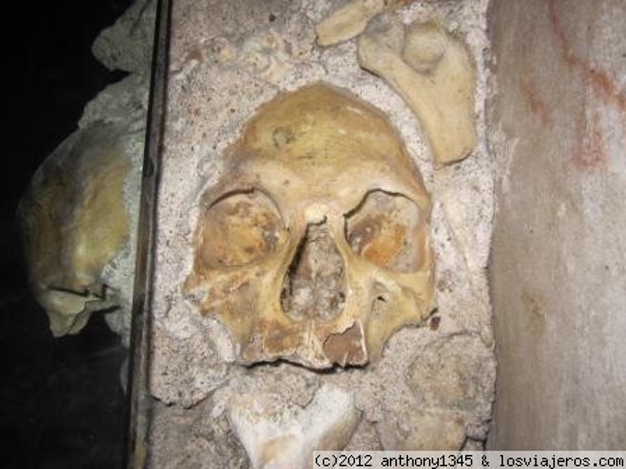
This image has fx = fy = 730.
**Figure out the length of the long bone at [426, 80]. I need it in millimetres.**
80 mm

